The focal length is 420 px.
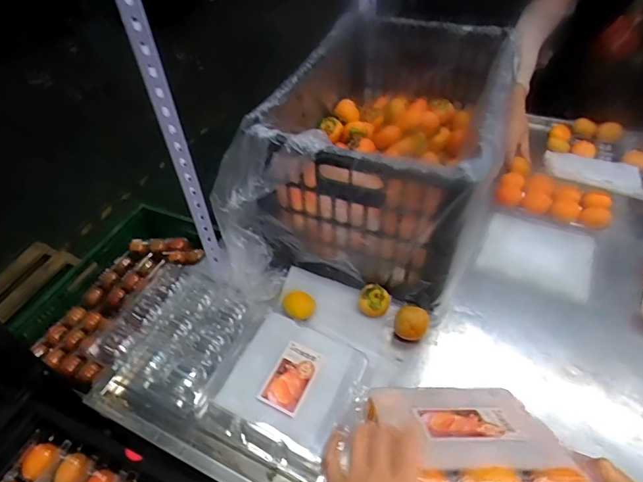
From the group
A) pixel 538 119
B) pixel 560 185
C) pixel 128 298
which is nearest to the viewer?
pixel 560 185

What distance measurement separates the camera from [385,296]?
2.345ft

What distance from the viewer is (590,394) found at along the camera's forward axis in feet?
2.168

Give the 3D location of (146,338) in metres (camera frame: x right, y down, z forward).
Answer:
(-0.285, 0.160, 0.678)

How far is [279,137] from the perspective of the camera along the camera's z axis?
1.951ft

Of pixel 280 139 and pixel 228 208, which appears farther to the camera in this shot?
pixel 228 208

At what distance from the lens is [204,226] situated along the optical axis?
0.659 m

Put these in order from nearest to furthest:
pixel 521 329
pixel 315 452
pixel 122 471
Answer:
pixel 315 452 → pixel 122 471 → pixel 521 329

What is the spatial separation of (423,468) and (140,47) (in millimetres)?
514

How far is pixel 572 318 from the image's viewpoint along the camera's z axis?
2.382 feet

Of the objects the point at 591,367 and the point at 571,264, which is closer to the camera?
the point at 591,367

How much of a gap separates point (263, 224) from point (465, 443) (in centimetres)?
45.9

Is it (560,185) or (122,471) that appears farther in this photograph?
(560,185)

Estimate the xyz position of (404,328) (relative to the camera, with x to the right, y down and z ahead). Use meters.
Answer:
(0.131, 0.139, 0.677)

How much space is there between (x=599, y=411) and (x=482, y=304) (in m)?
0.222

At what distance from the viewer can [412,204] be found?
0.592m

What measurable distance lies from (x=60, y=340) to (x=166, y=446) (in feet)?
2.340

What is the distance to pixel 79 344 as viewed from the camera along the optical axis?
3.522 feet

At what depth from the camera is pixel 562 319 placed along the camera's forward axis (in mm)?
726

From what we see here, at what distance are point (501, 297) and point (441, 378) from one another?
0.615ft

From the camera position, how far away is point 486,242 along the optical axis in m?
0.808

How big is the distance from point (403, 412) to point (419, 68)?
2.350ft

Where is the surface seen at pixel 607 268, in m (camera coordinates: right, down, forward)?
(0.511, 0.050, 0.781)
